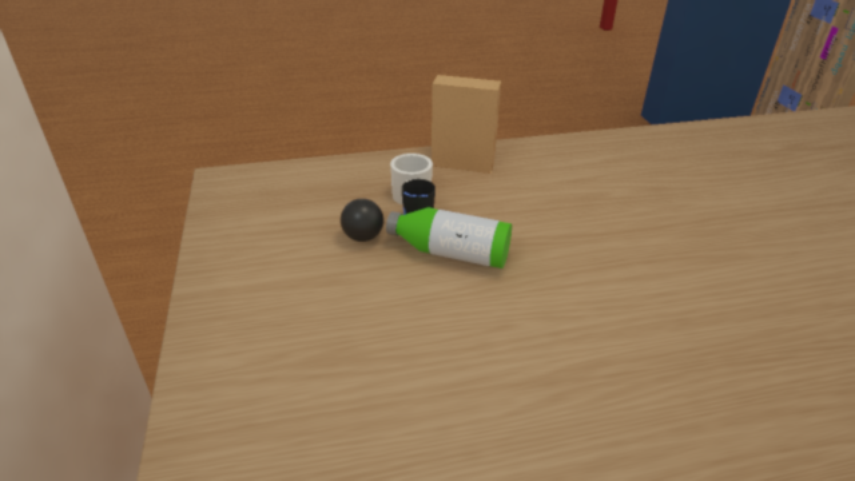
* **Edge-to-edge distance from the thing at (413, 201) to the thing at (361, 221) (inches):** 1.4 inches
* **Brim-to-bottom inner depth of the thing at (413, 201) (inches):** 1.8 inches
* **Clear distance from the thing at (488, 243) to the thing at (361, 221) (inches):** 0.3 inches
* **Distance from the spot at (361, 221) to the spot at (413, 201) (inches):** 3.2 inches
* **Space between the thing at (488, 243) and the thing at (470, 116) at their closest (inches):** 7.1 inches
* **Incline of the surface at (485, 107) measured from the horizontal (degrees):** 90°
